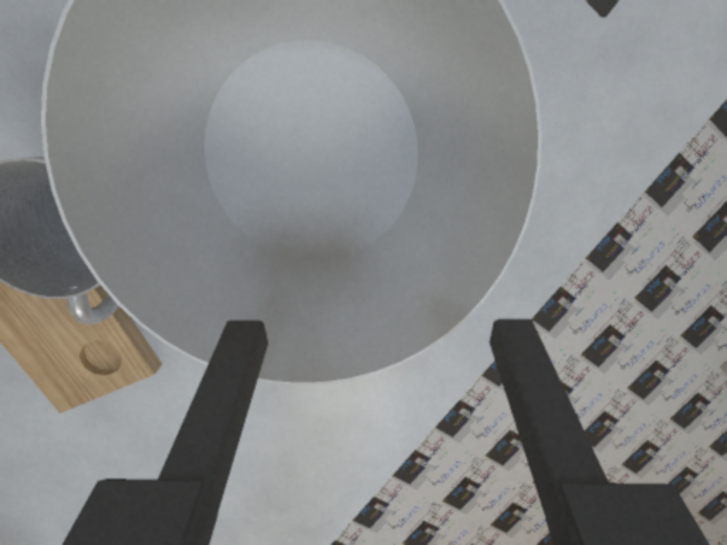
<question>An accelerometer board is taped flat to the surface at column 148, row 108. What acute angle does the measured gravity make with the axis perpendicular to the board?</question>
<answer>Approx. 78°</answer>
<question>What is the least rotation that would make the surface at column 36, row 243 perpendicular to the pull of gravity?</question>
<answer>Approx. 88°</answer>
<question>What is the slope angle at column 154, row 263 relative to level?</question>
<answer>Approx. 85°</answer>
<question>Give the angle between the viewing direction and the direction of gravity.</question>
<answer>Approx. 20°</answer>
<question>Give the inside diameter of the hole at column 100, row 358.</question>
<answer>Approx. 3 cm</answer>
